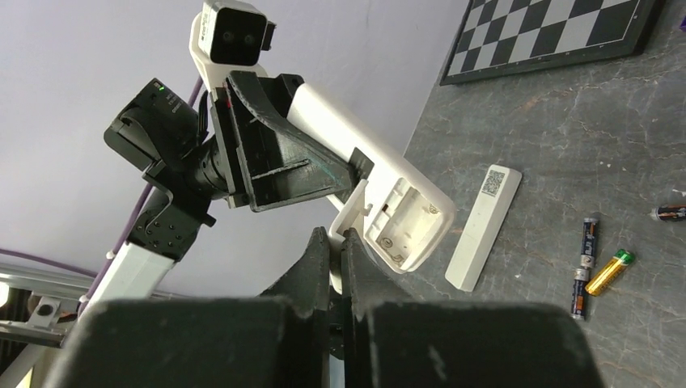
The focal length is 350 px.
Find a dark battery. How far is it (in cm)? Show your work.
Pixel: (589, 242)
Opposite edges: (587, 268), (591, 218)
Span in pixels = sqrt((591 - 587)^2 + (268 - 218)^2) = 50 px
Physical span ≈ 4.2 cm
Depth = focal length * physical span / span in pixels = 350 * 4.2 / 50 = 29.4 cm
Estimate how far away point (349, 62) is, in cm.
68.4
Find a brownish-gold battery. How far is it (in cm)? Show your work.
Pixel: (622, 259)
Opposite edges: (588, 293), (629, 252)
Span in pixels = sqrt((629 - 588)^2 + (293 - 252)^2) = 58 px
Physical span ≈ 4.2 cm
Depth = focal length * physical span / span in pixels = 350 * 4.2 / 58 = 25.3 cm
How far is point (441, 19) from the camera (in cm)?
68.9
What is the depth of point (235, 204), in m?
0.252
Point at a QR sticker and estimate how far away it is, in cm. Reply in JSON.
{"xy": [493, 179], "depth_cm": 39.6}
